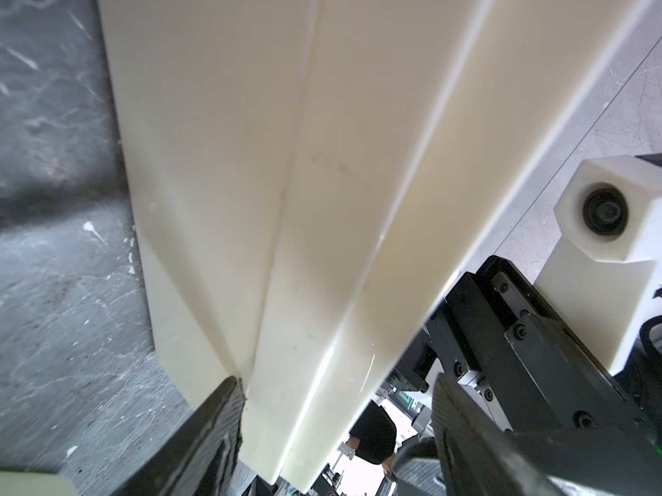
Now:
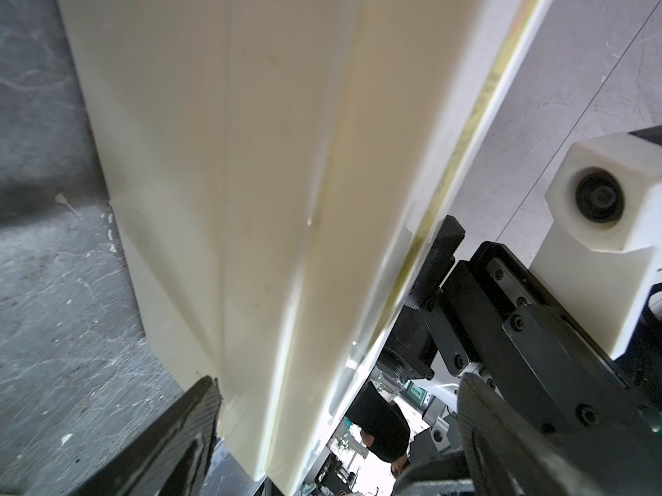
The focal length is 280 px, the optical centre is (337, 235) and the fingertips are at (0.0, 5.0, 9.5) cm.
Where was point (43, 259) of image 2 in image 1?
[66, 283]
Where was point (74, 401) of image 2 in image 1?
[82, 414]
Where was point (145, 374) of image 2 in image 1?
[150, 386]
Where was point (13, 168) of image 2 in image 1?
[47, 200]
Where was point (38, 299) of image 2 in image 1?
[58, 321]
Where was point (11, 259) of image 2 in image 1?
[37, 285]
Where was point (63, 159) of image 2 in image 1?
[93, 189]
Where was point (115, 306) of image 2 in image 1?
[129, 324]
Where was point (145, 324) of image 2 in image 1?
[156, 338]
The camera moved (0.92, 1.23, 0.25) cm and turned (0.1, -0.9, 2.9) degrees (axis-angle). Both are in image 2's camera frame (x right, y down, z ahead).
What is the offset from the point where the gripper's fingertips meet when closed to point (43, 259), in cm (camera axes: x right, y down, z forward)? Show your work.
Match in image 1: (66, 283)
Lens distortion: small
Without the rotation = (66, 283) rotated by (-0.1, 0.9, -2.9) degrees = (77, 296)
Shift in y = 296 - 259 = 37 px
Pixels from centre = 296 - 235 = 61 px
Depth = (focal length × move down - pixels from centre × move ahead) / shift = (280 × 1.23 - 61 × 0.25) / 37 = (344.4 - 15.25) / 37 = 329.15 / 37 = 8.9 cm
Right of the camera = (x - centre x) × depth / focal length = (43 - 337) × 8.9 / 280 = -9.3 cm
Down from the camera = (y - centre y) × depth / focal length = (259 - 235) × 8.9 / 280 = 0.8 cm
From the fingertips = (right, down, depth) - fingertips = (-9.3, 0.8, 8.9) - (0.0, 5.0, 9.5) = (-9.3, -4.2, -0.6) cm
Would closing now pinch that exact spot? no
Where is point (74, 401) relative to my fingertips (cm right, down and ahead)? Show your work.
Match in image 1: (82, 414)
Lens distortion: small
Without the rotation = (82, 414) rotated by (-0.1, 0.9, -2.9) degrees = (99, 425)
Shift in x = 99 - 74 = 25 px
Pixels from centre = 99 - 337 = -238 px
Depth = (focal length × move right - pixels from centre × move ahead) / shift = (280 × 0.92 - (-238) × 0.25) / 25 = (257.6 - (-59.5)) / 25 = 317.1 / 25 = 12.7 cm
Right of the camera ≈ -11.9 cm
Down from the camera ≈ 7.1 cm
From the fingertips = (right, down, depth) - fingertips = (-11.9, 7.1, 12.7) - (0.0, 5.0, 9.5) = (-11.9, 2.1, 3.2) cm
Would closing now pinch that exact spot? no
